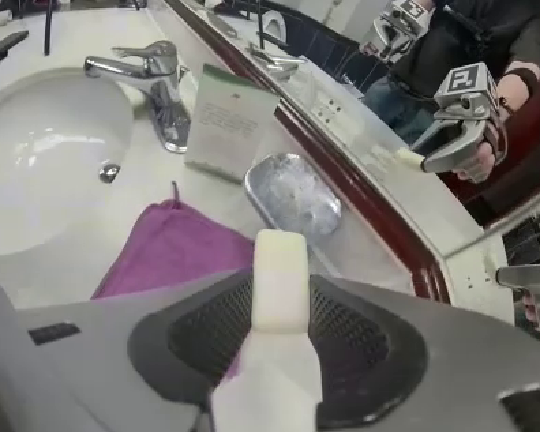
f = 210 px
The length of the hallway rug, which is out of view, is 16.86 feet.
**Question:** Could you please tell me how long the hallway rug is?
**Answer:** The hallway rug is 16.86 feet long.

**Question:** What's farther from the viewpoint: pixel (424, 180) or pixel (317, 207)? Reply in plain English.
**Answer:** Comparing how far pixel (424, 180) and pixel (317, 207) are from the camera, the farther is pixel (424, 180).

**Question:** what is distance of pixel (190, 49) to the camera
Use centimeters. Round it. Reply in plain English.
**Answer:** Pixel (190, 49) lies at roughly 35 cm from the camera.

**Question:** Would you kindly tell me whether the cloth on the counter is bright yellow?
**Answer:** No, the cloth is purple.

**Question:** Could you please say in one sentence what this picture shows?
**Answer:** The picture shows a close-up view from a gripper holding a pale block over a bathroom counter beside a sink and a mirror.

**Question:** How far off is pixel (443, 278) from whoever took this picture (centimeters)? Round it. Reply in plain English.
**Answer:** Relative to the camera, pixel (443, 278) sits at a depth of 16 cm.

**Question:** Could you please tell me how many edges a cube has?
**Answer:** A cube has 12 edges.

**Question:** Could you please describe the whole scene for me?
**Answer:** A gripper holds a pale, off-white block above a white bathroom counter. On the counter are a sink with a chrome faucet, a purple cloth, a printed card or box and a shiny metal tray. A mirror behind them reflects a person in dark clothing with gripper devices at their hands.

